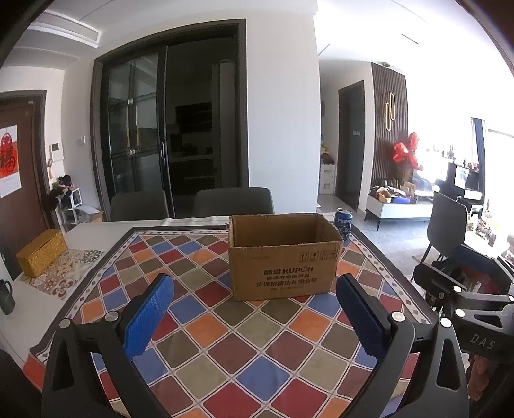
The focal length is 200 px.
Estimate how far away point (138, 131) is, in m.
1.491
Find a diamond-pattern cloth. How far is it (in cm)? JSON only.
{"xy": [218, 356], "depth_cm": 29.0}
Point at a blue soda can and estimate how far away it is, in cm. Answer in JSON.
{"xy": [343, 216], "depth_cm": 61.6}
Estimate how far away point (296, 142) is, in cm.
149.2
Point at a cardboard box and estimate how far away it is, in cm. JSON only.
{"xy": [279, 256], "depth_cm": 37.1}
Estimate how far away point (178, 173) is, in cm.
242.4
